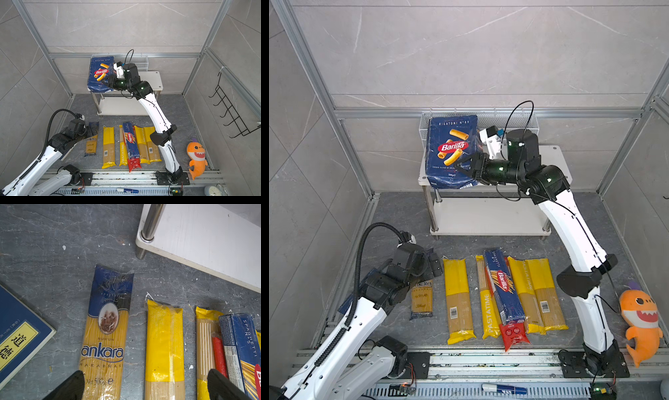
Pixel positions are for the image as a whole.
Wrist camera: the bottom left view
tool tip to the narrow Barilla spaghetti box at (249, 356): 25 cm
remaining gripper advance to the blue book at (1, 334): 10 cm
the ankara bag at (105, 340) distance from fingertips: 15 cm
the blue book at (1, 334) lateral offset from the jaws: 23 cm to the left
